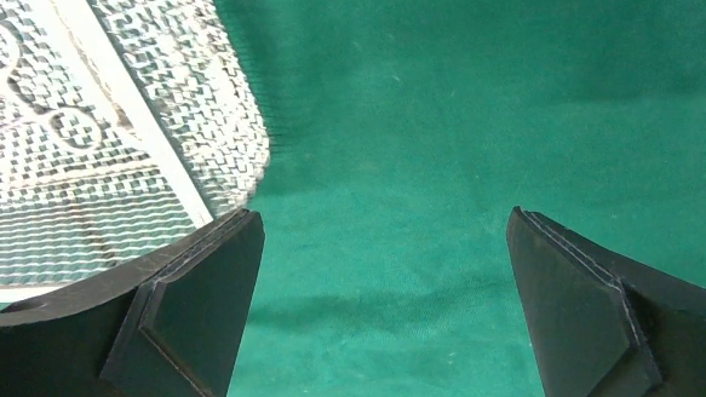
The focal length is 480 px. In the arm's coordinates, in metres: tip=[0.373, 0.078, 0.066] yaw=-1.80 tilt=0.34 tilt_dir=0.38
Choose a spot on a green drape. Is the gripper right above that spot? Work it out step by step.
Green drape: at (469, 42)
Going straight down, the gripper lands at: (403, 126)
Offset right in the image ≈ 0.022 m
Offset up in the image ≈ 0.037 m
Image right, in the arm's axes = (cos(yaw), sin(yaw)) = (cos(-1.80), sin(-1.80)) = (-0.227, -0.974)
Image up, in the arm's axes = (-sin(yaw), cos(yaw)) = (0.974, -0.227)
Move = offset right × image right + offset up × image up = 0.022 × (-0.227, -0.974) + 0.037 × (0.974, -0.227) = (0.031, -0.030) m
New position = tip + move = (0.373, 0.078) + (0.031, -0.030) = (0.404, 0.048) m
Length of the move = √(0.031² + (-0.030)²) = 0.043 m
Lined up (within 0.02 m)? 0.043 ≥ 0.02, so no
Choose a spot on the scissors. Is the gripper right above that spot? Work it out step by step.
Scissors: at (36, 118)
Going straight down, the gripper lands at: (403, 126)
Offset right in the image ≈ -0.172 m
Offset up in the image ≈ -0.011 m
Image right, in the arm's axes = (cos(yaw), sin(yaw)) = (cos(-1.80), sin(-1.80)) = (-0.227, -0.974)
Image up, in the arm's axes = (-sin(yaw), cos(yaw)) = (0.974, -0.227)
Move = offset right × image right + offset up × image up = -0.172 × (-0.227, -0.974) + (-0.011) × (0.974, -0.227) = (0.028, 0.170) m
New position = tip + move = (0.373, 0.078) + (0.028, 0.170) = (0.401, 0.248) m
Length of the move = √(0.028² + 0.170²) = 0.172 m
Lined up (within 0.02 m)? 0.172 ≥ 0.02, so no
